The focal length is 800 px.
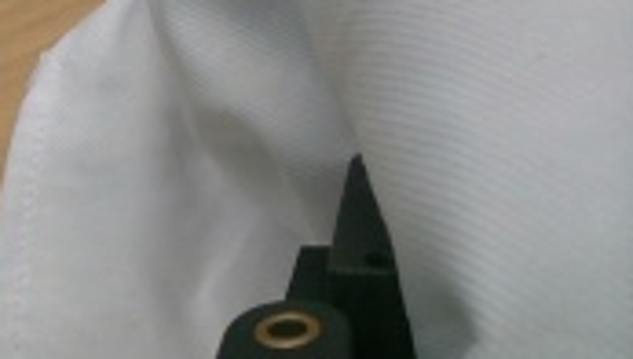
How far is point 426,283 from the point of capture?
0.073m

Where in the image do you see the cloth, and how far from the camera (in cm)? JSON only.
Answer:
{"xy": [514, 141], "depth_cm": 6.9}

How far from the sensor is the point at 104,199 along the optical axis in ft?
0.379

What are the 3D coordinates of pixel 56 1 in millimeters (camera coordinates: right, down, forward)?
(-104, -72, 333)

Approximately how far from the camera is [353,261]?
82 mm

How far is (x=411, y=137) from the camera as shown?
0.072 meters

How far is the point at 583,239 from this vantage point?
0.221 feet

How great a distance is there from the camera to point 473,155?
0.228 ft

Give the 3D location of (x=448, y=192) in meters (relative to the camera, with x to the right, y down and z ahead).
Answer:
(0.012, 0.001, 0.070)

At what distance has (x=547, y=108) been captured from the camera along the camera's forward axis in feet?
0.226

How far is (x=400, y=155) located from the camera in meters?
0.073
